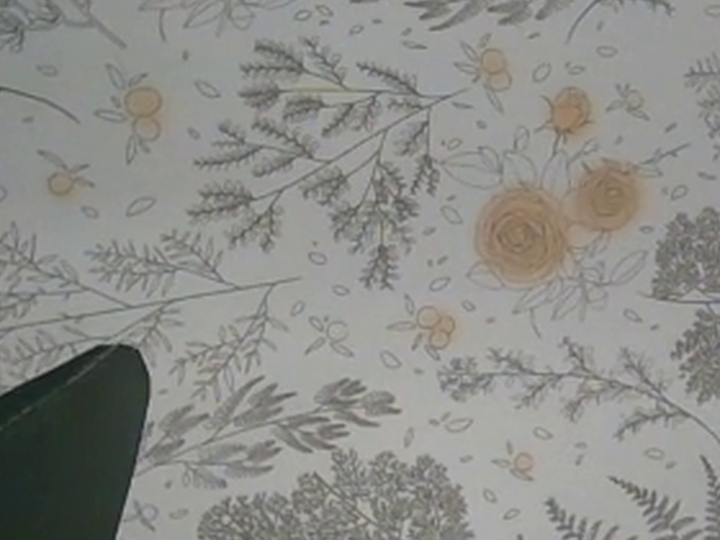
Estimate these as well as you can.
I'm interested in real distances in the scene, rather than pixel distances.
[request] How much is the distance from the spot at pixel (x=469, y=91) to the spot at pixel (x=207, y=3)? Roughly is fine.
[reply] About 11 cm.
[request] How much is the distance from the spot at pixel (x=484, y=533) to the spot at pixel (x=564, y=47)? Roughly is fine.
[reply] About 20 cm.
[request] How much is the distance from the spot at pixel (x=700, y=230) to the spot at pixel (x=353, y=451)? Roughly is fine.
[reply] About 17 cm.
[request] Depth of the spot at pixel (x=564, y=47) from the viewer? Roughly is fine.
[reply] About 41 cm.
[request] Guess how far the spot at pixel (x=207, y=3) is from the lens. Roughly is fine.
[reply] About 39 cm.
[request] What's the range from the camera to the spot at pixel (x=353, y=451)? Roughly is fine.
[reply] About 40 cm.
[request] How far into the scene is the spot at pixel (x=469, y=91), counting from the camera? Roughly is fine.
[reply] About 41 cm.
